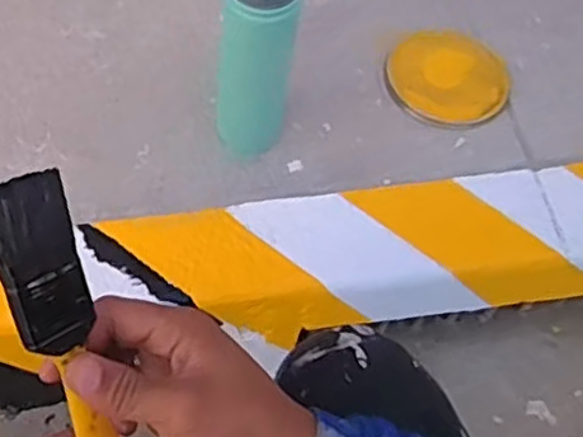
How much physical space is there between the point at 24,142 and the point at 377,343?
0.55m

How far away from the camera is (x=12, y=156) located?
0.86 meters

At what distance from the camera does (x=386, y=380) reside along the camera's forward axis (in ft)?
1.54

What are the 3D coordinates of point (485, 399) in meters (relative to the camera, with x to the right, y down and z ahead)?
(0.244, 0.231, 0.990)

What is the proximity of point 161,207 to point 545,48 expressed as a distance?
0.54 meters

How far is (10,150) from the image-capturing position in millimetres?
861

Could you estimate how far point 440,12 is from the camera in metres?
1.08

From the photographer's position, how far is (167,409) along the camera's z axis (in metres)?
0.36

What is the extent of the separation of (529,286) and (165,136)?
457 millimetres

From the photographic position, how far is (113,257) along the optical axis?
817mm

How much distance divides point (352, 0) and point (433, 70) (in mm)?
171

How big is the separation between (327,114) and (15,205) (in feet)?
2.11

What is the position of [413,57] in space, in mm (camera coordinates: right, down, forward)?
(150, -199, 994)

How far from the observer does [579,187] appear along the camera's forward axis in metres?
0.93

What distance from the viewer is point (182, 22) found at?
988 mm

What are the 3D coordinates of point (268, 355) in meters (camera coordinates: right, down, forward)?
(-0.028, 0.161, 0.900)

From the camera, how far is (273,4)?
69.1cm

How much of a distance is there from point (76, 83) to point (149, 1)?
0.15 m
